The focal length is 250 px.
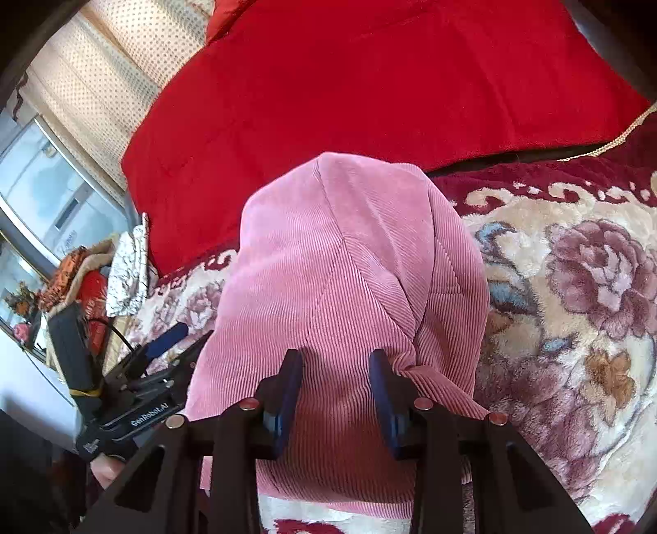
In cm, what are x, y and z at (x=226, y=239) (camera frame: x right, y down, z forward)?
(-23.8, -11.1, 51.7)

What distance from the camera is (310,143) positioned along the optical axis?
0.366m

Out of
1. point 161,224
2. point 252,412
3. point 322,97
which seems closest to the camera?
point 252,412

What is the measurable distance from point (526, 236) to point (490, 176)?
0.373ft

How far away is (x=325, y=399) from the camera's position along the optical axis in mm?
106

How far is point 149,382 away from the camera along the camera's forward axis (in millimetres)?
142

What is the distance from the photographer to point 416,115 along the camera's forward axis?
27.7cm

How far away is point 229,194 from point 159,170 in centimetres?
33.9

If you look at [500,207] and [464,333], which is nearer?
[464,333]

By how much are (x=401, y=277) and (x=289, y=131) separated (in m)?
0.374

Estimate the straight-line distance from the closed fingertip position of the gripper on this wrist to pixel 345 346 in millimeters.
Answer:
13

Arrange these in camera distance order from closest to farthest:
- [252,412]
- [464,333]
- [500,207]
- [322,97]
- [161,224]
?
[252,412], [464,333], [500,207], [322,97], [161,224]

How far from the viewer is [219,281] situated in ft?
1.318

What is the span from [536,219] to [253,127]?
478 millimetres

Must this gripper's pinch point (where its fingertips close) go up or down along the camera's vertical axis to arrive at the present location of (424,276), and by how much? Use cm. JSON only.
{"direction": "up", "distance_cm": 4.4}

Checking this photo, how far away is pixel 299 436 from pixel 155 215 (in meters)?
0.845

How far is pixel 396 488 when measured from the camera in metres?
0.074

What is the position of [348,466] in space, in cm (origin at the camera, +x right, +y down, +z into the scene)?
(0.6, 7.2, 8.5)

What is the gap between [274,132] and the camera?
38.3 centimetres

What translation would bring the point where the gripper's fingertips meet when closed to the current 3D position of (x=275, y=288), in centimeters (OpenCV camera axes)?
(-3.7, -3.7, 2.5)

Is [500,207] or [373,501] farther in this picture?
[500,207]

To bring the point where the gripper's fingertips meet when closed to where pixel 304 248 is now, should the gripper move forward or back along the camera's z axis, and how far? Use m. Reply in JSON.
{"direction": "forward", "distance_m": 0.035}

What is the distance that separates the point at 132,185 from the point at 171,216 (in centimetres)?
34.4

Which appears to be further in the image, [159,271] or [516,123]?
[159,271]

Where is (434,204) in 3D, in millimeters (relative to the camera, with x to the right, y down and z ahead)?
(71, -59, 160)

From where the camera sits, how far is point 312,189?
190mm

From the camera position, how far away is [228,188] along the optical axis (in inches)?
18.57
